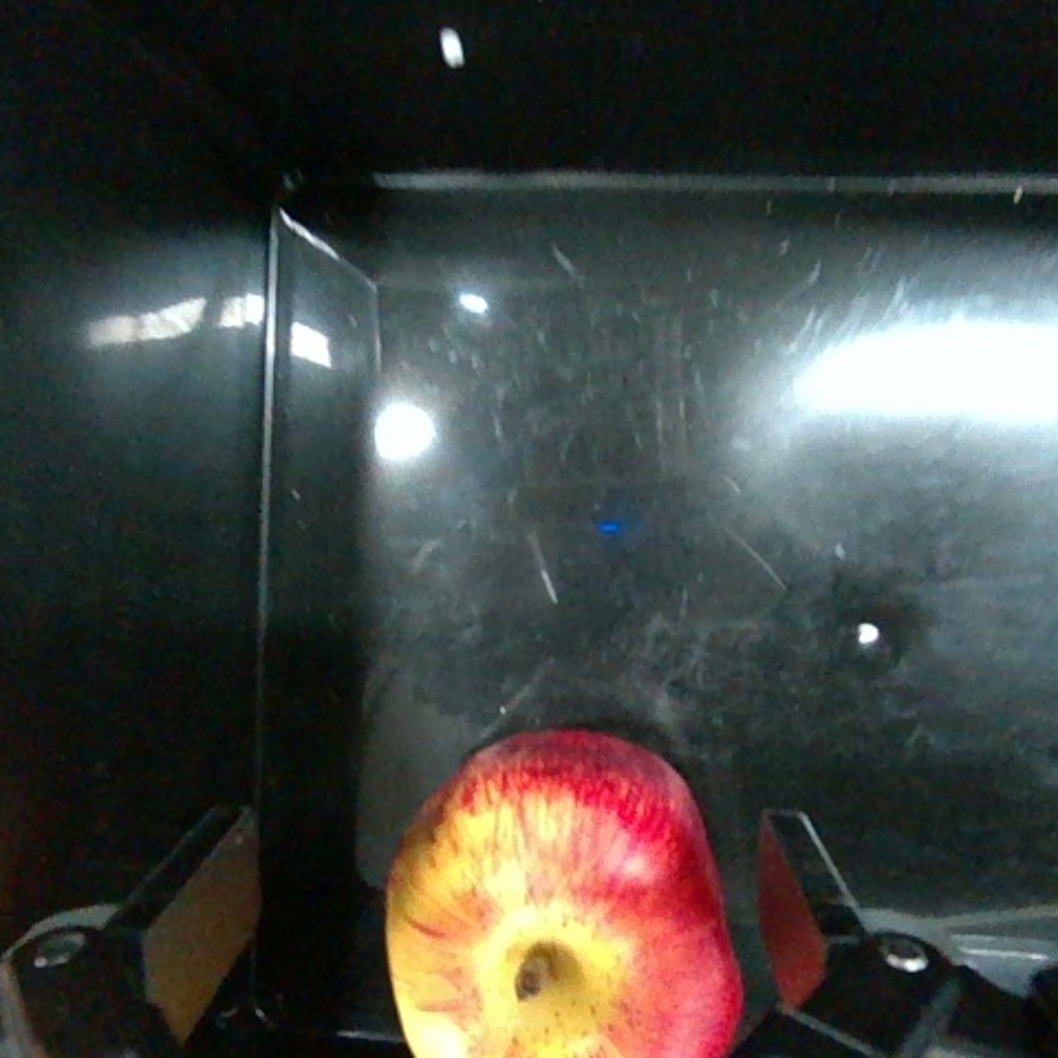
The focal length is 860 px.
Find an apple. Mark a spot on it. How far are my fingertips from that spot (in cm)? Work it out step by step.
Where the fingertips would meet: pixel (508, 861), depth ~ 16.4 cm
Apple: pixel (552, 902), depth ~ 14.4 cm
Ahead = object depth - fingertip depth = 14.4 - 16.4 = -2.0 cm
Right of the fingertips ~ 0.9 cm
Down from the fingertips ~ -0.1 cm
Distance = sqrt(ahead**2 + right**2 + down**2) = sqrt((-2.0)**2 + 0.9**2 + (-0.1)**2) = 2.2 cm
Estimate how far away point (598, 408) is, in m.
0.207
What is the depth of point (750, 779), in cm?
20.5
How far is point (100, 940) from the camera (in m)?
0.109
